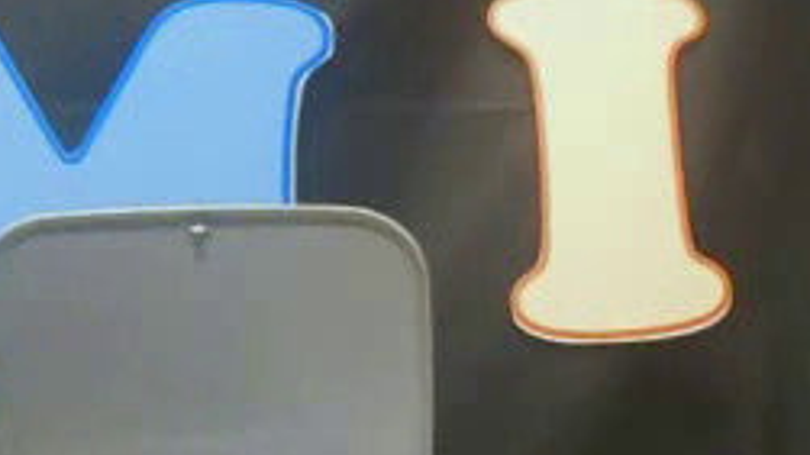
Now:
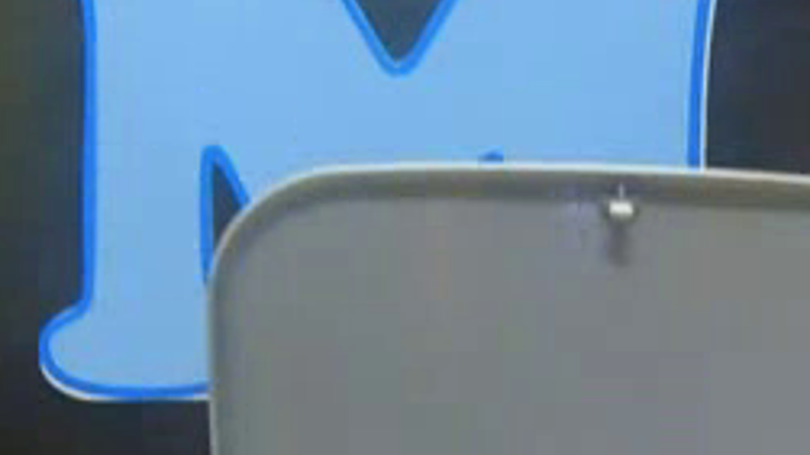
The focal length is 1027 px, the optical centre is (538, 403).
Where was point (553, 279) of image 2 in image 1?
[165, 281]
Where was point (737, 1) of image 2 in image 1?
[318, 97]
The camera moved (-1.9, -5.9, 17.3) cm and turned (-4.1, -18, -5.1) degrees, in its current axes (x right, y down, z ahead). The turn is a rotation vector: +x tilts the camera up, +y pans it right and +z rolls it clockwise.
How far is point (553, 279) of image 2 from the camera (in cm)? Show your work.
Same point in image 1: (165, 281)
Lens distortion: too large to triangulate
Estimated depth ≈ 23.0 cm
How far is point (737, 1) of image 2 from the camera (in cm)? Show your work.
Same point in image 1: (318, 97)
Lens distortion: too large to triangulate
Estimated depth ≈ 44.2 cm
